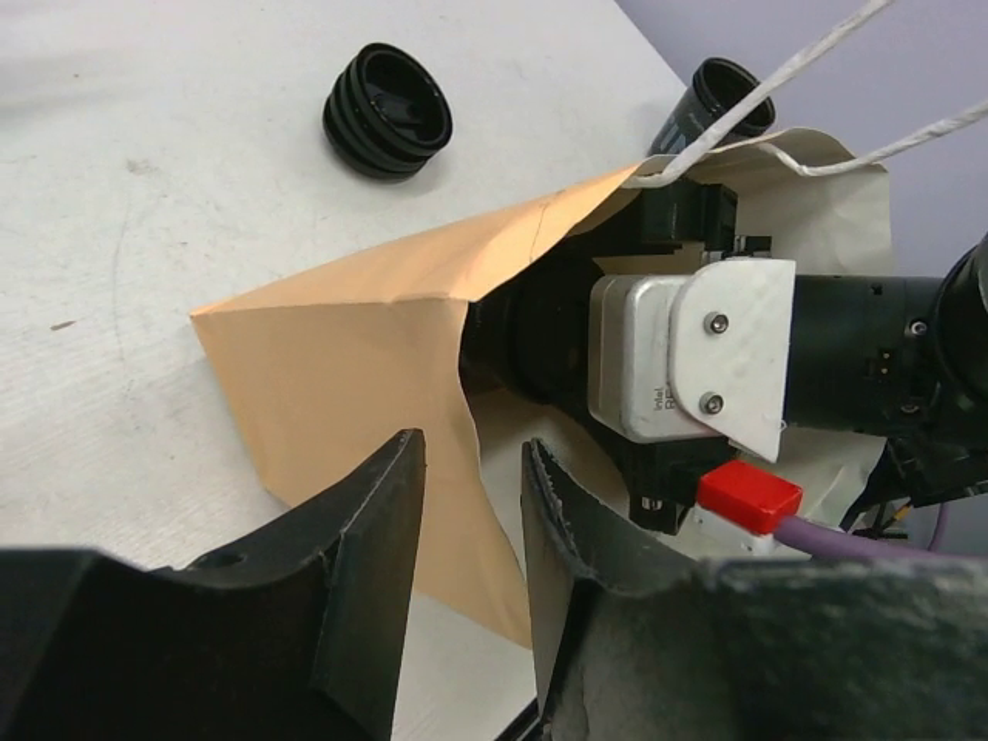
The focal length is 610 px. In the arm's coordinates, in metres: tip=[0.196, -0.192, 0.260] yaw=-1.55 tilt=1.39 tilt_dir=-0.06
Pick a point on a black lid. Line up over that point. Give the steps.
Black lid: pixel (386, 115)
Spot straight below the gripper: (315, 590)
Offset right in the picture ≈ -0.006 m (measured in the arm's xy plane; from this camera angle, the point appears right of the landing spot)
Offset up in the picture ≈ 0.333 m
Picture right, in the arm's axes = (cos(yaw), sin(yaw)) = (cos(-1.55), sin(-1.55)) = (0.021, -1.000)
Picture up, in the arm's axes = (-sin(yaw), cos(yaw)) = (1.000, 0.021)
Move = offset right × picture right + offset up × picture up = -0.006 × (0.021, -1.000) + 0.333 × (1.000, 0.021) = (0.333, 0.013) m
Goal = tip + move = (0.196, -0.192) + (0.333, 0.013) = (0.529, -0.179) m
Distance to move = √(0.333² + 0.013²) = 0.333 m
Lined up before moving (within 0.02 m)? 0.333 ≥ 0.02, so no
